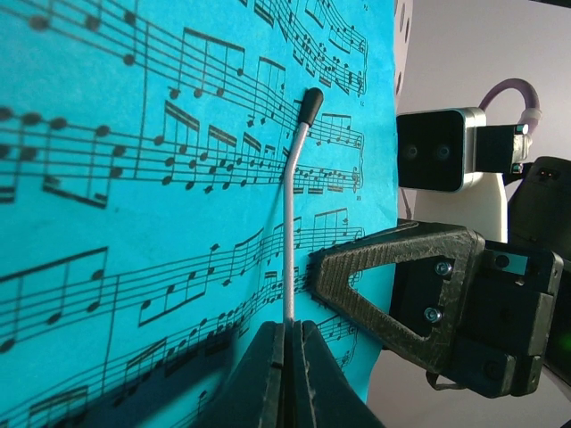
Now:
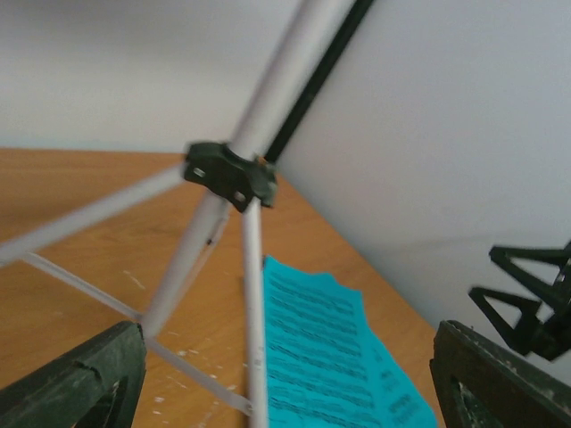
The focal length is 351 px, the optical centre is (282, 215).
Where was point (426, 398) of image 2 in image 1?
out of view
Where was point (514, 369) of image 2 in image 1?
on the gripper
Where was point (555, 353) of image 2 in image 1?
out of view
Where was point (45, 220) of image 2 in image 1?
out of view
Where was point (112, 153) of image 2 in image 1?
out of view
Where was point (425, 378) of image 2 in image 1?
out of view
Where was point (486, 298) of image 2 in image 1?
out of view
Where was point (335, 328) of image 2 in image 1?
out of view
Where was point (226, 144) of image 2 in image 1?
out of view
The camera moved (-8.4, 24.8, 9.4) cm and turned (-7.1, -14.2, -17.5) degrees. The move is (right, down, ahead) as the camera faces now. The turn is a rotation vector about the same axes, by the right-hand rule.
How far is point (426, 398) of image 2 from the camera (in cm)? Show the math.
Same point in image 1: out of view, so can't triangulate
Estimated depth ≈ 53.1 cm
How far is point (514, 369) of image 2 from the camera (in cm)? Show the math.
Same point in image 1: it moves with the camera, so can't triangulate
Estimated depth ≈ 6.4 cm
